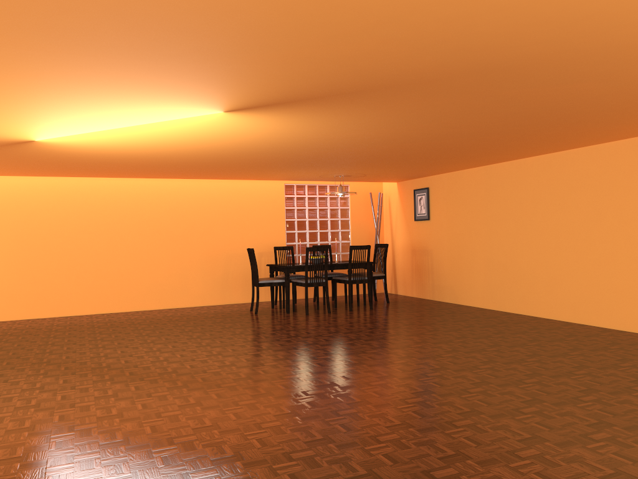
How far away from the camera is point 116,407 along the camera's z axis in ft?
10.1

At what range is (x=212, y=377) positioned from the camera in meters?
3.71

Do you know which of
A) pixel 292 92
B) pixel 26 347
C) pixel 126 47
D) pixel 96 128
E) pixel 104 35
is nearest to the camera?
pixel 104 35

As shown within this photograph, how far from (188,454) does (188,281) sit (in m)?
5.37

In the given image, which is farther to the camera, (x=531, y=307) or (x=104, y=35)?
(x=531, y=307)

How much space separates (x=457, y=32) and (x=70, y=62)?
5.42 feet

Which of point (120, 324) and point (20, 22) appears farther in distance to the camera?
point (120, 324)

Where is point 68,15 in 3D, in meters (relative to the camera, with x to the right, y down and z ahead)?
(-0.87, -0.78, 1.92)

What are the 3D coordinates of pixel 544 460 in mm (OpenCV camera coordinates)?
(907, 887, 2220)

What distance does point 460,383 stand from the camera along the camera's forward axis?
3.39m

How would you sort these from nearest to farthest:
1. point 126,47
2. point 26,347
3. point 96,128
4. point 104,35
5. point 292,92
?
point 104,35
point 126,47
point 292,92
point 96,128
point 26,347

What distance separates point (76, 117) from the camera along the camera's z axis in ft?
11.4

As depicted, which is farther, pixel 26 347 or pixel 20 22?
pixel 26 347

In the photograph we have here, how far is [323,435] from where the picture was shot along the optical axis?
257 cm

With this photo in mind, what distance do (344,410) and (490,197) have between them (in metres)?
4.31

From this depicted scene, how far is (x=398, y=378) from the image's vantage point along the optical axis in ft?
11.6

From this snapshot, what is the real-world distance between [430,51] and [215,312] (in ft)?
17.0

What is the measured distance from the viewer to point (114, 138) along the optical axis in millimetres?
4215

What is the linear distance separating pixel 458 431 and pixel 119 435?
161 cm

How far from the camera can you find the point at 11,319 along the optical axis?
22.1 ft

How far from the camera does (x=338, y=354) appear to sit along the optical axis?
4307 millimetres

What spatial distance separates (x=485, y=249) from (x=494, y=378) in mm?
3362

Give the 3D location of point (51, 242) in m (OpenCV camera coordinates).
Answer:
(-3.35, 0.04, 6.92)
